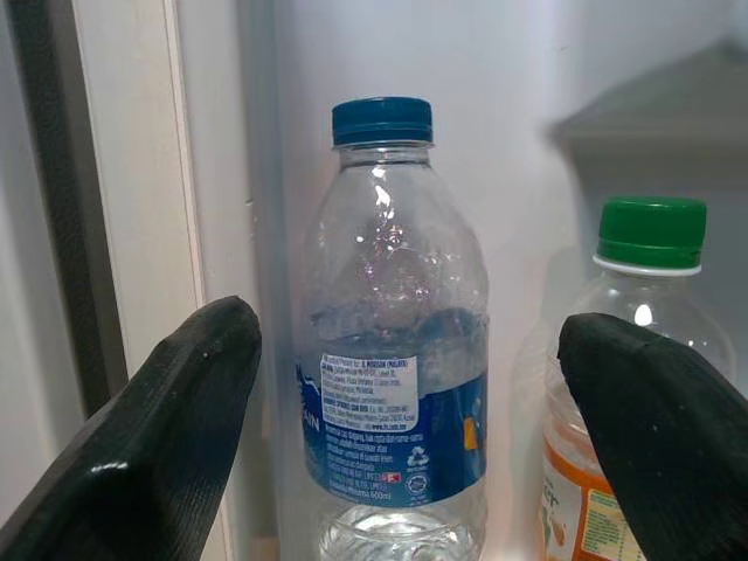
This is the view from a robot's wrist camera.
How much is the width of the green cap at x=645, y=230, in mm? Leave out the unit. 19
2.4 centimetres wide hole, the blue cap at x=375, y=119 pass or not Yes
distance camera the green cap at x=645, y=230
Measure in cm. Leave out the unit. 13.3
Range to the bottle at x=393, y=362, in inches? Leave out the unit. 5.2
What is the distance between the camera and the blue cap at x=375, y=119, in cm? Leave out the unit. 12.6
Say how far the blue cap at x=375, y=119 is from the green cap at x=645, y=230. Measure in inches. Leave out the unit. 3.2
